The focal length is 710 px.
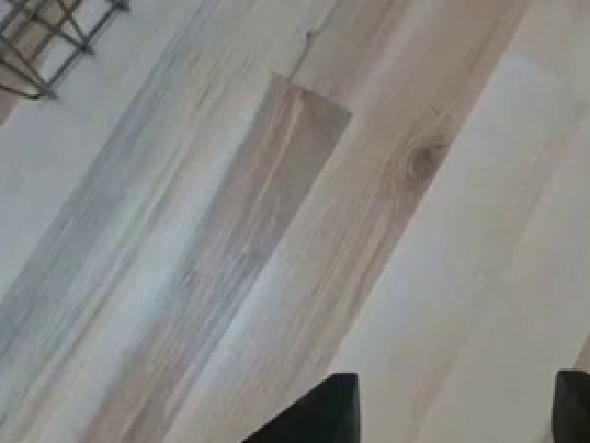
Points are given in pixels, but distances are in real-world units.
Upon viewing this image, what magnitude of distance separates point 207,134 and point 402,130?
0.275 feet

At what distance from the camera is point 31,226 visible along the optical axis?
31.6 cm

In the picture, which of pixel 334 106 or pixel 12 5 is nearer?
pixel 334 106

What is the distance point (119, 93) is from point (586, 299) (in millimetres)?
219

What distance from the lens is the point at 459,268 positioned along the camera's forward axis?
288 mm

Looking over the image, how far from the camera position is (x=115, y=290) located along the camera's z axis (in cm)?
30.4

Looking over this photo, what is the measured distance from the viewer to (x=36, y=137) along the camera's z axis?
1.072 ft

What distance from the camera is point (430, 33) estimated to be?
318 millimetres

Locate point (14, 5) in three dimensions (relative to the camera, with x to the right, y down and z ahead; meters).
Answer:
(-0.122, -0.095, 0.345)

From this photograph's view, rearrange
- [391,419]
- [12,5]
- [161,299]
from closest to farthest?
[391,419]
[161,299]
[12,5]

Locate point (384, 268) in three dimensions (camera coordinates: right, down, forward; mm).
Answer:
(38, 20, 292)

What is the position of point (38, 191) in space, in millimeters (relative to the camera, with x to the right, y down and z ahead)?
(-106, -12, 320)

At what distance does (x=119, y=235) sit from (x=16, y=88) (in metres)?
0.082

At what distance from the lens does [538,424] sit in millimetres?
268

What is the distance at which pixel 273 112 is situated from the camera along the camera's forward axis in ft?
1.039

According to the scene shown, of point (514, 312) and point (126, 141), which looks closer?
point (514, 312)

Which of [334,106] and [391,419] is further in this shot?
[334,106]

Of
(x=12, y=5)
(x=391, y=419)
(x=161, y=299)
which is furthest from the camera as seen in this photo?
(x=12, y=5)

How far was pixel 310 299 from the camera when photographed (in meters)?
0.293

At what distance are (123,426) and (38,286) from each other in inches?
2.70

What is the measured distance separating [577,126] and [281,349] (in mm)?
159

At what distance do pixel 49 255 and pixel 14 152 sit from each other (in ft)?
0.161

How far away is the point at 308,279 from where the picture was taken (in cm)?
29.5
